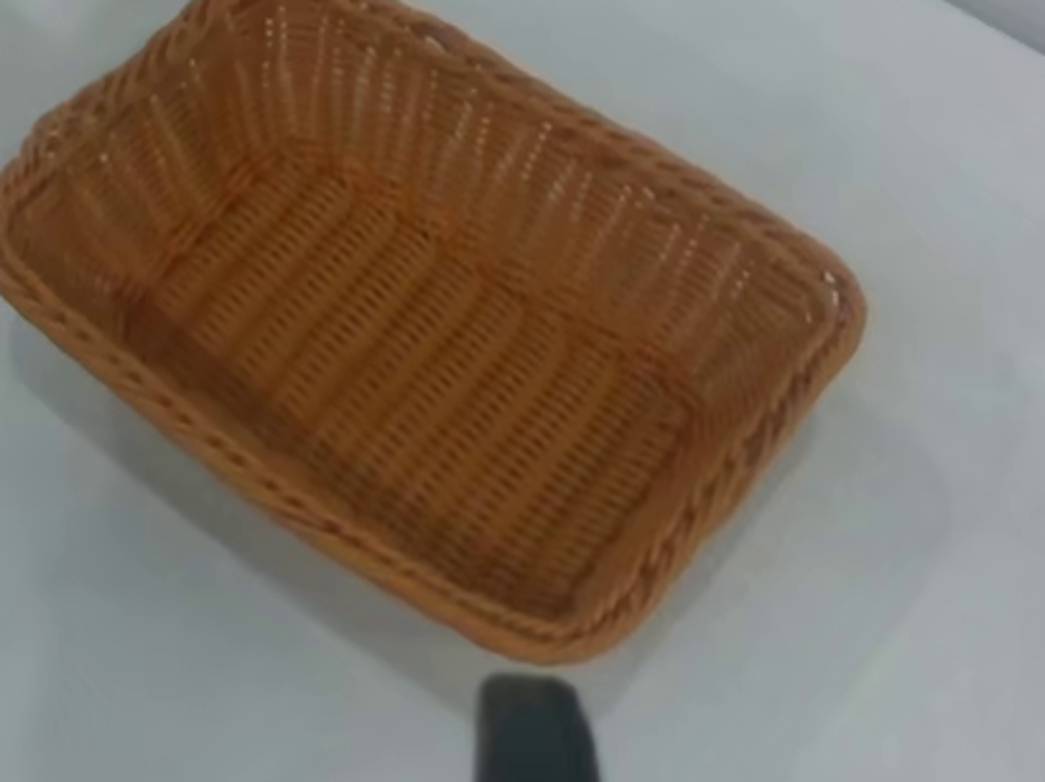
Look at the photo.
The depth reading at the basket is 63.9 cm.
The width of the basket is 28.8 cm.
